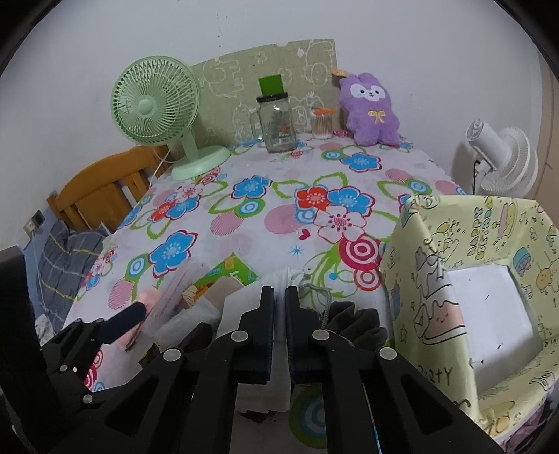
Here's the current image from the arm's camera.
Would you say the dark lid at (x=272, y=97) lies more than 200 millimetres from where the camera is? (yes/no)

Yes.

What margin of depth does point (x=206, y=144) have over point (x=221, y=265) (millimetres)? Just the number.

386

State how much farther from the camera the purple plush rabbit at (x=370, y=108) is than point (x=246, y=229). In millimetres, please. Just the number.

100

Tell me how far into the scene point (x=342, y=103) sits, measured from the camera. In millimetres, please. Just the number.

438

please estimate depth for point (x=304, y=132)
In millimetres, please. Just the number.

560

